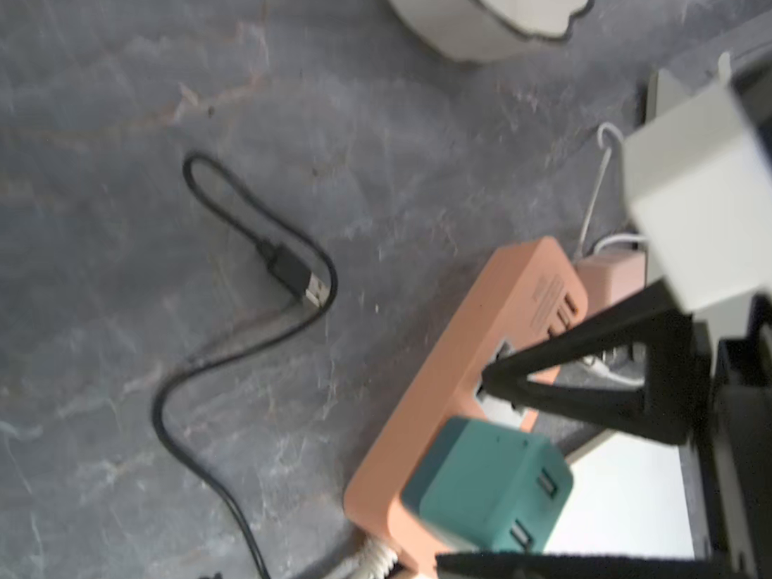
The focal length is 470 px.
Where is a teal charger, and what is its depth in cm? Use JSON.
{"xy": [487, 482], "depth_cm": 15.5}
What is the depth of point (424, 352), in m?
0.227
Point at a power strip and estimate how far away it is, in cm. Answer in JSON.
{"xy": [439, 406], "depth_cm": 19.6}
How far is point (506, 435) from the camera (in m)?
0.163
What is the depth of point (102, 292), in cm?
15.2
